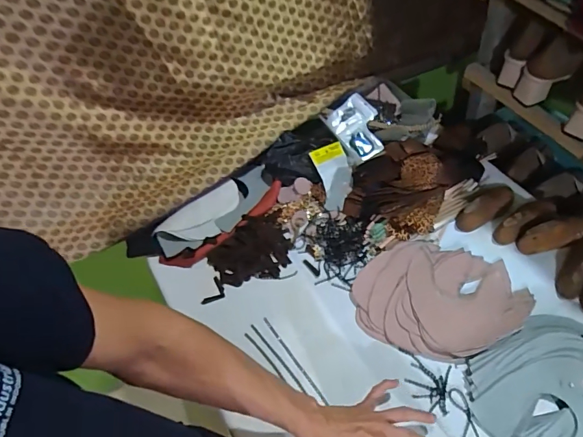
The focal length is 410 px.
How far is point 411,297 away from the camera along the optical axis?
2.234 feet

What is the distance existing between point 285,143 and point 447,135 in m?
0.377

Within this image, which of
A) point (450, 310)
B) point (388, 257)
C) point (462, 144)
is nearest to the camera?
point (450, 310)

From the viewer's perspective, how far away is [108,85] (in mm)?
755

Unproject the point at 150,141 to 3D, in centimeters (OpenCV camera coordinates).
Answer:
(-27.5, -15.6, 86.0)

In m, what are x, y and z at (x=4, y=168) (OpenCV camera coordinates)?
(-0.489, -0.087, 0.777)

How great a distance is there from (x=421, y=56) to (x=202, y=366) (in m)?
0.961

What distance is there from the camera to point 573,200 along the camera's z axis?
82.2 centimetres

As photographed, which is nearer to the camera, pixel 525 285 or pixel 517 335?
pixel 517 335

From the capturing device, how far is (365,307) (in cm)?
69.2

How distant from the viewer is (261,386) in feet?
1.449

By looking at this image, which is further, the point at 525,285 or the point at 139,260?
the point at 139,260

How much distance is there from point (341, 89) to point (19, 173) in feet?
2.129

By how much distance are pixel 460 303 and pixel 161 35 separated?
2.218 feet

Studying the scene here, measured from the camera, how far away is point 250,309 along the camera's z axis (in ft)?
2.413

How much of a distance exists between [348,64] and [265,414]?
2.543 feet

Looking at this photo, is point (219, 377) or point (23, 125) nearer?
point (219, 377)

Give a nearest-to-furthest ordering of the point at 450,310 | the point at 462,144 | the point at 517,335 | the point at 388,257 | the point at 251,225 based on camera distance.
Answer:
the point at 517,335 → the point at 450,310 → the point at 388,257 → the point at 251,225 → the point at 462,144

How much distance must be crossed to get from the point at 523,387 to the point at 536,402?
24 mm

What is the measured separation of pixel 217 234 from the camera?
0.818 m

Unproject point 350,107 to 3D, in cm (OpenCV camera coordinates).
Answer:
(13.7, -24.9, 90.0)

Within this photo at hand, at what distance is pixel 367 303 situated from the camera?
2.281 feet

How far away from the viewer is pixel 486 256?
0.712 m
